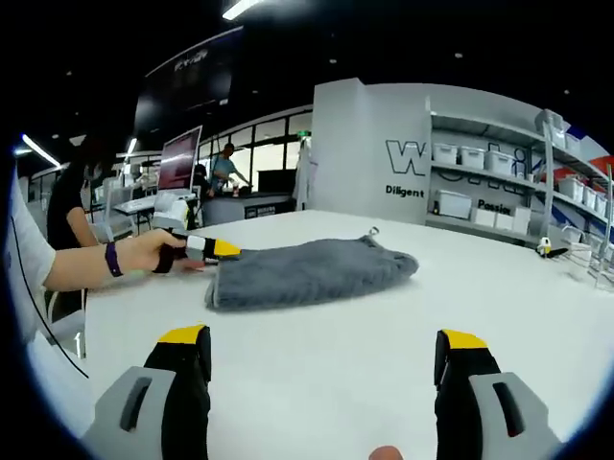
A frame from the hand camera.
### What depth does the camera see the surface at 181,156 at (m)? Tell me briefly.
Depth: 0.585m.

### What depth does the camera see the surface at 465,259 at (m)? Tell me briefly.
Depth: 0.474m.

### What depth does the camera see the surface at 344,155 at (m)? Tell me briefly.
Depth: 2.625m.

